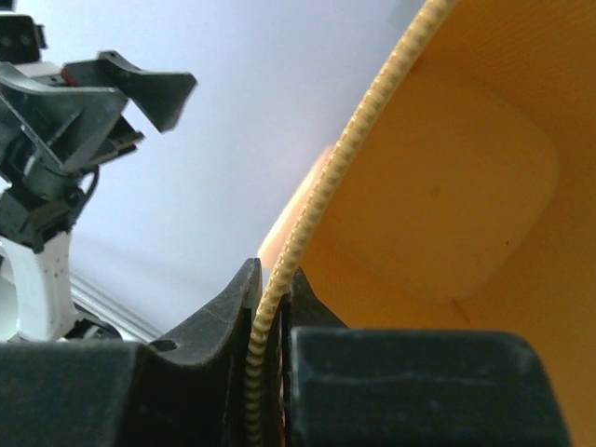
| depth to pixel (289,78) | 64.3 cm |
| pixel (250,84) farther than pixel (55,141) by | 33.9 cm |
| depth at pixel (350,113) | 64.5 cm |
| depth of pixel (209,316) | 9.3 cm |
| camera range to pixel (191,44) | 65.2 cm |
| range to pixel (299,77) | 63.9 cm |
